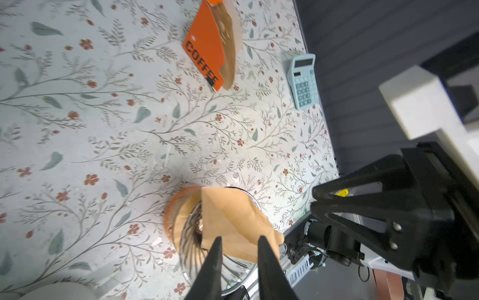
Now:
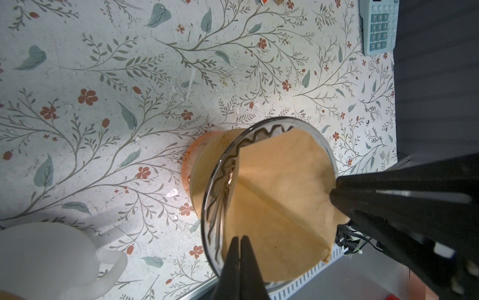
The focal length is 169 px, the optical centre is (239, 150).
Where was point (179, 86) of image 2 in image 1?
[159, 159]
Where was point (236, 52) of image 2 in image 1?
[199, 127]
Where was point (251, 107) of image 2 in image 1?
[214, 163]
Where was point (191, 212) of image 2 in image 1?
[174, 254]
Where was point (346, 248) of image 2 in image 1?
[311, 264]
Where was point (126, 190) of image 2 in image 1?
[120, 245]
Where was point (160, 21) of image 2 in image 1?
[143, 117]
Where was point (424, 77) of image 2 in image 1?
[345, 118]
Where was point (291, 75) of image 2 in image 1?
[243, 134]
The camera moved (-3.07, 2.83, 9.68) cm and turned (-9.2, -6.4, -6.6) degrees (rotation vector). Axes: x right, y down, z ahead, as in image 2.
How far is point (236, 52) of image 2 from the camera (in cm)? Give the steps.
Match in image 1: (199, 127)
Lens distortion: small, but non-square pixels can throw off triangulation
Depth by eye ≈ 25.3 cm
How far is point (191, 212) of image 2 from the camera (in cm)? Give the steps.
Match in image 1: (174, 254)
Lens distortion: small, but non-square pixels can throw off triangulation
Depth by eye ≈ 24.3 cm
